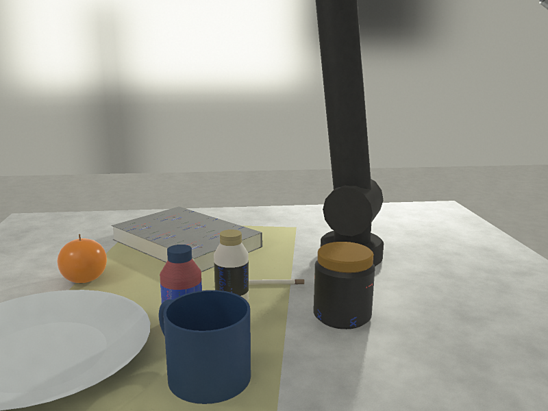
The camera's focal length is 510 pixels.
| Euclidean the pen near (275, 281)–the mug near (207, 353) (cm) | 28.3 |
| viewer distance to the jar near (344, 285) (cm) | 63.0 |
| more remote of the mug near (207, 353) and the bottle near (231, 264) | bottle |
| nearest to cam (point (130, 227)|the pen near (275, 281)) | pen near (275, 281) |
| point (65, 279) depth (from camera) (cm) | 79.2 |
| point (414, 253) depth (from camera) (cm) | 89.7 |
